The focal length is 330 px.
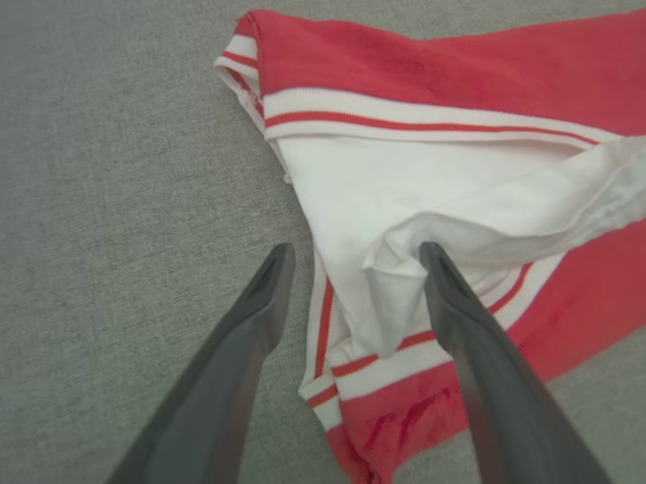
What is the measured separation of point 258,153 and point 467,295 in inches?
4.24

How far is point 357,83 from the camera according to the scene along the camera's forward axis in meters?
0.131

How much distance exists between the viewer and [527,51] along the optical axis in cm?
14.8

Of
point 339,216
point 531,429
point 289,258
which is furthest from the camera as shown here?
point 339,216

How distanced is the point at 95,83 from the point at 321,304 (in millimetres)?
153

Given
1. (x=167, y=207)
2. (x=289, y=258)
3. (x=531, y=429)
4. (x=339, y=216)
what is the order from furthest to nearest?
(x=167, y=207)
(x=339, y=216)
(x=289, y=258)
(x=531, y=429)

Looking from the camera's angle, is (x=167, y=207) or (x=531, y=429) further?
(x=167, y=207)

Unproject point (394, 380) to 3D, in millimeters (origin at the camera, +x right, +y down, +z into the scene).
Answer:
(26, 49, 116)

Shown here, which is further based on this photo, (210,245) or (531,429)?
(210,245)

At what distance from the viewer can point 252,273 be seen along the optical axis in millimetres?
134

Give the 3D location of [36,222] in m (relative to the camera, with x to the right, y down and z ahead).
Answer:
(-0.120, -0.008, 0.141)

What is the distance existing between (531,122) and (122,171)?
17.7 cm

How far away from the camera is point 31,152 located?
0.150 m

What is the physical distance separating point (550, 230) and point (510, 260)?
17mm

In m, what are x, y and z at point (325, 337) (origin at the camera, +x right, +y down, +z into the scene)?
(0.001, 0.035, 0.121)

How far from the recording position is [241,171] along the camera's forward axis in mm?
145

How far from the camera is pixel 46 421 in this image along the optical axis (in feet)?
0.402

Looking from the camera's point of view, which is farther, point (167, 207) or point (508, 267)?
point (167, 207)

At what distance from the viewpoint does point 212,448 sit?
0.058 m

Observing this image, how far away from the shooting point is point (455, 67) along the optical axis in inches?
5.32

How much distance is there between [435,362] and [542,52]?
0.156 m

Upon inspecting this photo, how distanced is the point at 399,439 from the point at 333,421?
2.4 centimetres

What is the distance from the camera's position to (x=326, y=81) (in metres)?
0.128
